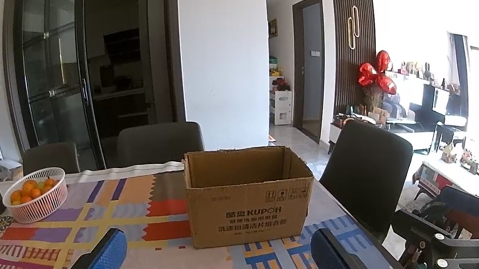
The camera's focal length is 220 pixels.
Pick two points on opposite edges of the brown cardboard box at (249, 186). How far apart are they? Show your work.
True size ≈ 20.3 cm
Edge pixels: (246, 148), (254, 241)
Apparent size = √((254 - 246)² + (241 - 148)²) = 93 px
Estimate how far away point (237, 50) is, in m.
1.356
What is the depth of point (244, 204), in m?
0.385
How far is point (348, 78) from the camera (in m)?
2.216
